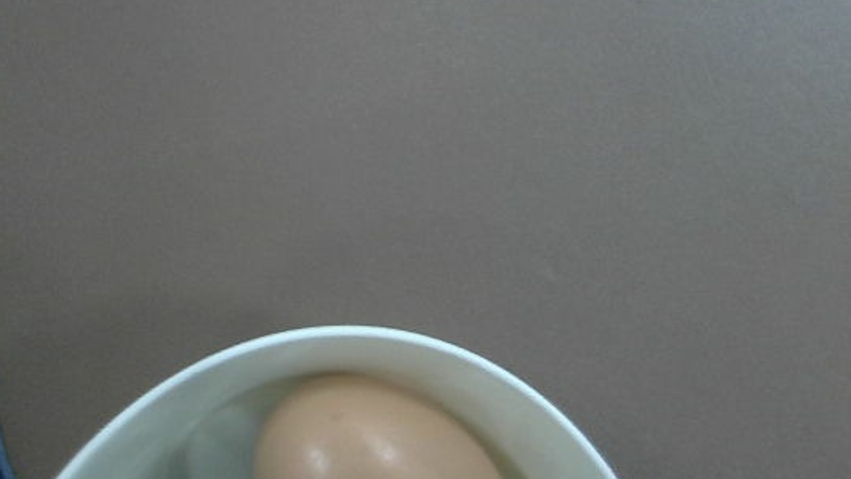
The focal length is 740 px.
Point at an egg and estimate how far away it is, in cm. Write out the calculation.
Pixel: (360, 459)
Endpoints: (256, 456), (489, 456)
Size in pixels = 489 − 256 = 233 px
True size ≈ 4.7 cm
Depth = focal length × true size ÷ size in pixels = 740 × 4.7 ÷ 233 = 14.9 cm
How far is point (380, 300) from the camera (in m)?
0.186
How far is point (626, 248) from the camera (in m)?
0.202
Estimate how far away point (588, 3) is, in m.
0.224
